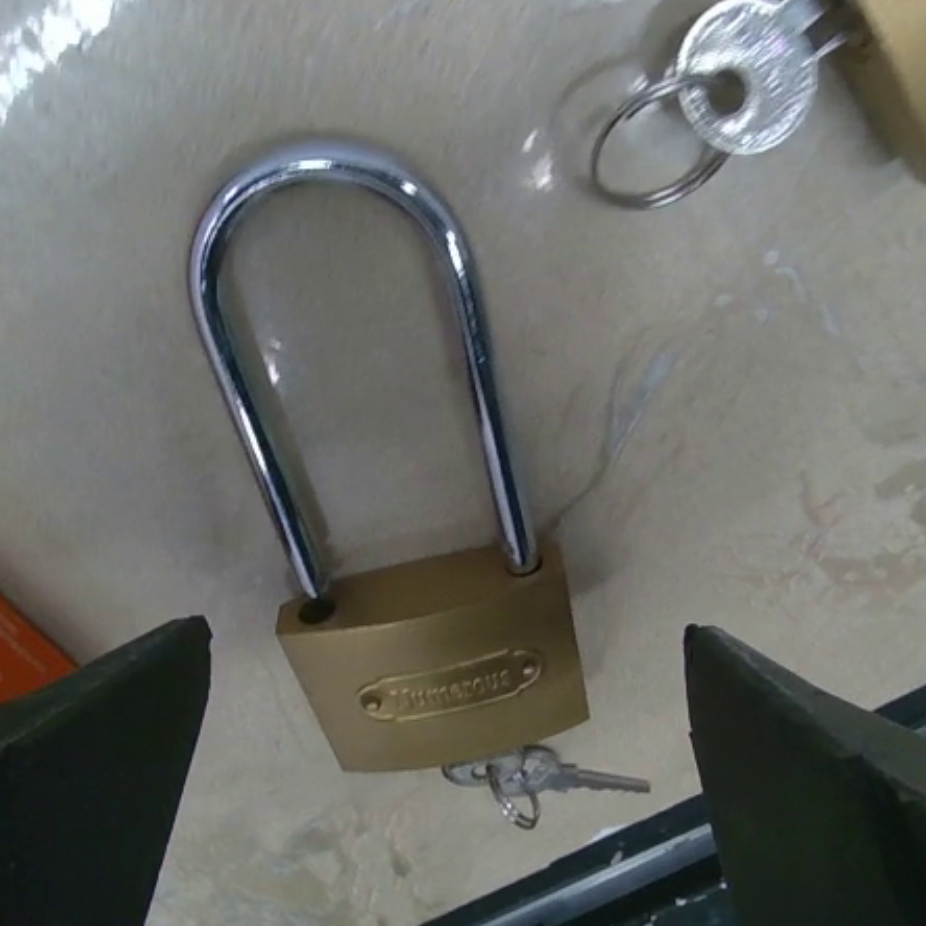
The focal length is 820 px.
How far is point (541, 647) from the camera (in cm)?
16.2
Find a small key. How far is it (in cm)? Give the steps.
Position in the image: (751, 44)
Endpoints: (676, 74), (816, 74)
Size in the image = 816 - 676 = 140 px
Actual size ≈ 1.9 cm
Distance from the camera = focal length * actual size / size in the image = 820 * 1.9 / 140 = 11.1 cm
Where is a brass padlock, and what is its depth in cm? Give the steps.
Position in the image: (441, 660)
Endpoints: (260, 484), (502, 421)
Size in the image = sqrt((502 - 260)^2 + (484 - 421)^2) = 250 px
Actual size ≈ 4.5 cm
Distance from the camera = focal length * actual size / size in the image = 820 * 4.5 / 250 = 14.8 cm
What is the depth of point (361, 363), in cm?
13.8
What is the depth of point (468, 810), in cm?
21.5
